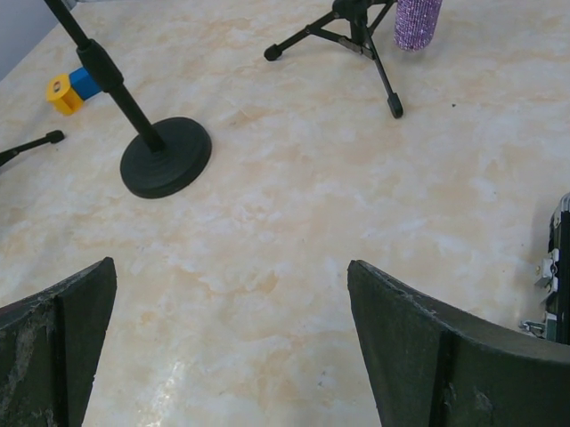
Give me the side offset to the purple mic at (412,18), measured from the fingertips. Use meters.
0.160m to the right, roughly.
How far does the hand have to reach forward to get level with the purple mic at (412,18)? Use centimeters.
About 28.0cm along the axis.
